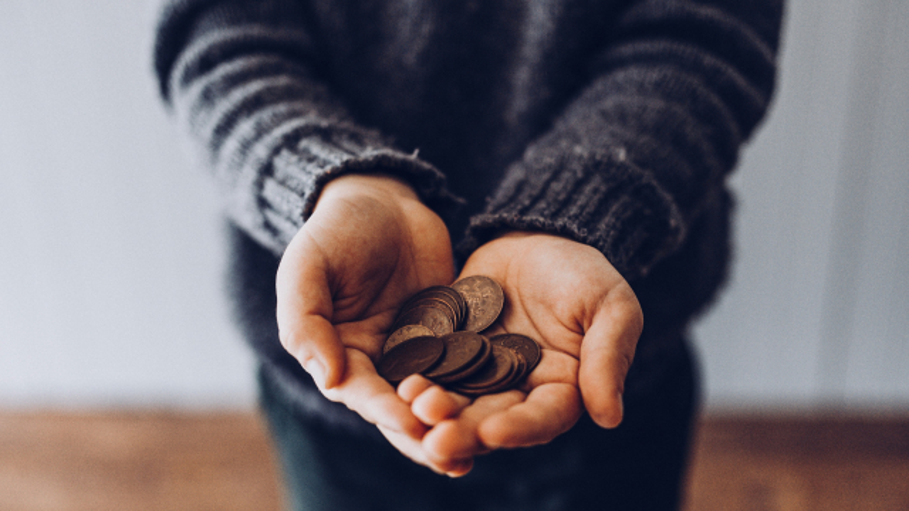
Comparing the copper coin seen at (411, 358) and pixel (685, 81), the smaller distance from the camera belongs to the copper coin seen at (411, 358).
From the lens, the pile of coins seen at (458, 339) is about 29.9 centimetres away.
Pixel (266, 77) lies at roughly 37.0 centimetres from the camera.
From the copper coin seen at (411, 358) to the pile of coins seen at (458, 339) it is 2.3 centimetres.
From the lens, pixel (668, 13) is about 36.7 centimetres away.
